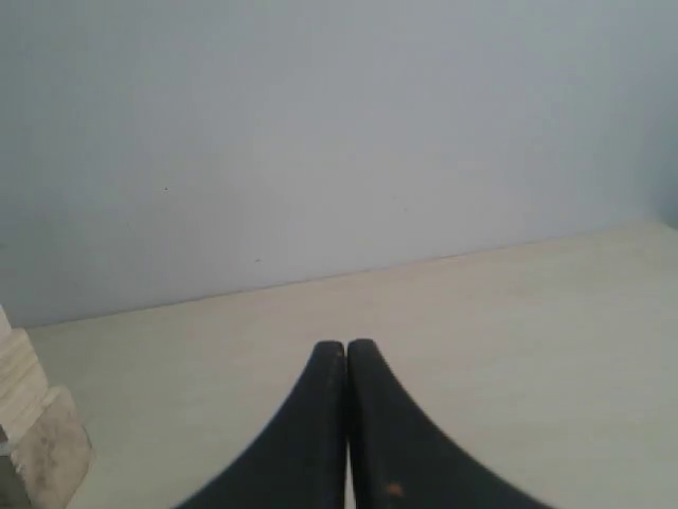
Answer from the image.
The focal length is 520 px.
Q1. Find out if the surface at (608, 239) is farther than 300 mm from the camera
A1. Yes

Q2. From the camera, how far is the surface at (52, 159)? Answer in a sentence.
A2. The surface at (52, 159) sits 651 mm from the camera.

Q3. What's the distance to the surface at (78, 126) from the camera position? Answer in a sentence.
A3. The camera is separated from the surface at (78, 126) by 638 mm.

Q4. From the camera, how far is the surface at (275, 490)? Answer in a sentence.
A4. The camera's distance to the surface at (275, 490) comes out to 64 mm.

